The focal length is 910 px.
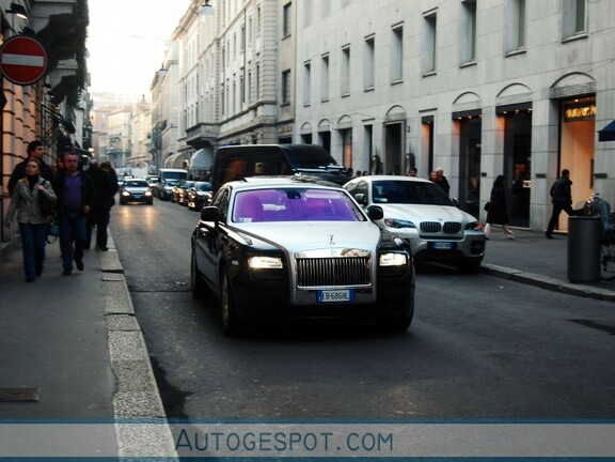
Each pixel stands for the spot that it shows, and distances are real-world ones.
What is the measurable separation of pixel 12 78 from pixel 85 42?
20.8 metres

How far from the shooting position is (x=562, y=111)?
2431cm

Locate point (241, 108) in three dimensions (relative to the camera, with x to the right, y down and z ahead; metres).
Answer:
(-4.58, -8.52, 63.24)

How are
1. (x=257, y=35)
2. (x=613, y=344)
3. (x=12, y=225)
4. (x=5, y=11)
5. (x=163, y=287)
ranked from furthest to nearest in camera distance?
(x=257, y=35)
(x=12, y=225)
(x=5, y=11)
(x=163, y=287)
(x=613, y=344)

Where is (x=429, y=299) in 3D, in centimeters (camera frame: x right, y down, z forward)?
(163, 92, 1211)

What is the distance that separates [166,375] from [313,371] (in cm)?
120

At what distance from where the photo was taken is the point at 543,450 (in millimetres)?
5273

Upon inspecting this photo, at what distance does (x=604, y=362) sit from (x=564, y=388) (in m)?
1.27

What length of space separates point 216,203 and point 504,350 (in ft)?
14.8

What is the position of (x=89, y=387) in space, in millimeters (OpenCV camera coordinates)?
(-1562, 1119, 6489)

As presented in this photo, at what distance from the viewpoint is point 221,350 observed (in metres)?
8.37

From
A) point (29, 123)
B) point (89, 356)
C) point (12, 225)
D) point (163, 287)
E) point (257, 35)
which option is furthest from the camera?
point (257, 35)

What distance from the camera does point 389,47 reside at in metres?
35.3

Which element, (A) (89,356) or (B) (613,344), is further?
(B) (613,344)

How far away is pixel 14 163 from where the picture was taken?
1789cm

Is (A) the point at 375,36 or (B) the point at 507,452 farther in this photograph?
(A) the point at 375,36

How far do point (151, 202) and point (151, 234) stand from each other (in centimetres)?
2584

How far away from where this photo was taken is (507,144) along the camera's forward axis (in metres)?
27.1

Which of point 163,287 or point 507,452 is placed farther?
point 163,287

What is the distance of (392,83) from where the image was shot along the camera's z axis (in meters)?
35.0

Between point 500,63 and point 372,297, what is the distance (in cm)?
1964

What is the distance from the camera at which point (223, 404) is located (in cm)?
635

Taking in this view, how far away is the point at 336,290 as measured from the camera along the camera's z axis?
8.63 m
